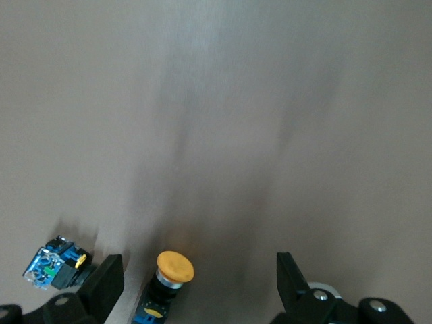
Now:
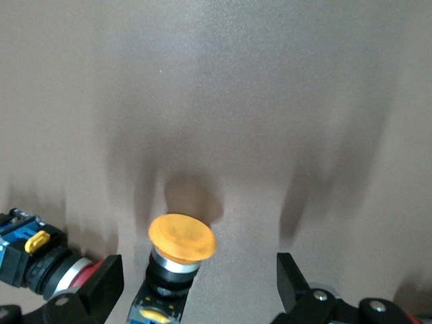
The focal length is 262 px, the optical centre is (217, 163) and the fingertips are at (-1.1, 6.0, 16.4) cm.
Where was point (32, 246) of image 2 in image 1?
[79, 264]
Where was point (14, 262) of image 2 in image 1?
[65, 274]
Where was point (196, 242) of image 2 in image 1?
[184, 271]
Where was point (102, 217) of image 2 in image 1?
[120, 247]
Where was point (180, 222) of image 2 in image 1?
[174, 257]
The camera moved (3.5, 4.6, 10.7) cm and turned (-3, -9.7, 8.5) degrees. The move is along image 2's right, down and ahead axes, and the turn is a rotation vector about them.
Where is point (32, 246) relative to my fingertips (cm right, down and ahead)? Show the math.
Match in image 1: (79, 264)
Lens distortion: small
Corrected for the turn = (79, 264) rotated by (3, 9.7, -8.5) degrees = (147, 257)
Shift in x = 147 - 32 = 115 px
Pixels from centre = 147 - 217 = -70 px
Depth = (focal length * move right - pixels from centre * move ahead) / shift = (262 * 3.5 - (-70) * 10.7) / 115 = (917 - (-749)) / 115 = 1666 / 115 = 14.5 cm
Right of the camera: about -10.4 cm
Down from the camera: about 4.7 cm
Offset = (right, down, depth) - fingertips = (-10.4, 4.7, 14.5) - (-1.1, 6.0, 16.4) = (-9.3, -1.3, -1.9) cm
Would closing now pinch that exact spot? no
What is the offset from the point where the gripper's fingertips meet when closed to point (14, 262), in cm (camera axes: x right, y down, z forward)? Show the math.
Match in image 1: (65, 274)
Lens distortion: small
Corrected for the turn = (65, 274) rotated by (3, 9.7, -8.5) degrees = (137, 267)
Shift in x = 137 - 14 = 123 px
Pixels from centre = 137 - 217 = -80 px
Depth = (focal length * move right - pixels from centre * move ahead) / shift = (262 * 3.5 - (-80) * 10.7) / 123 = (917 - (-856)) / 123 = 1773 / 123 = 14.4 cm
Right of the camera: about -11.3 cm
Down from the camera: about 5.6 cm
Offset = (right, down, depth) - fingertips = (-11.3, 5.6, 14.4) - (-1.1, 6.0, 16.4) = (-10.2, -0.4, -2.0) cm
Would closing now pinch that exact spot? no
